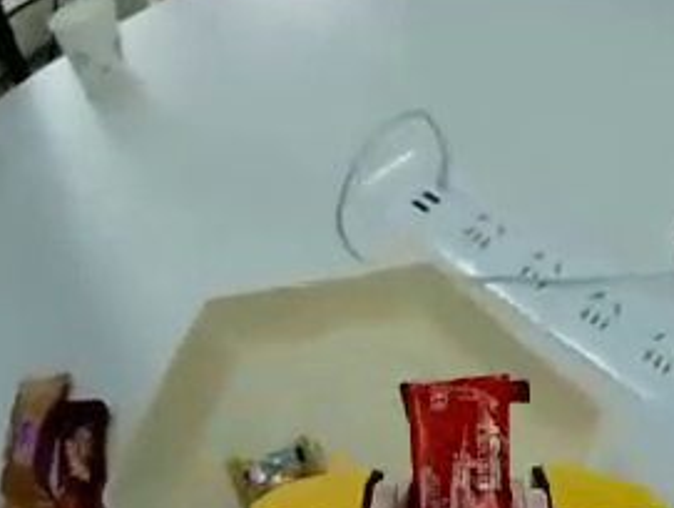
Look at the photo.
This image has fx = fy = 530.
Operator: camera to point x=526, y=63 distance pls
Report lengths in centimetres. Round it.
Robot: Roughly 41 cm from the viewpoint.
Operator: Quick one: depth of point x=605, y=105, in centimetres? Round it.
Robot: That's 37 cm.
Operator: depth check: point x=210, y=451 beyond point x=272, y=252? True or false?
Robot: False
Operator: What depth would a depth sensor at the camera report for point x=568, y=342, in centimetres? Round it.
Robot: Point x=568, y=342 sits about 25 cm away.
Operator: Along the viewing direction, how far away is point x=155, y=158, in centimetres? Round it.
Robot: Looks like 40 cm.
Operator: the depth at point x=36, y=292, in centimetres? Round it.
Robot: 33 cm.
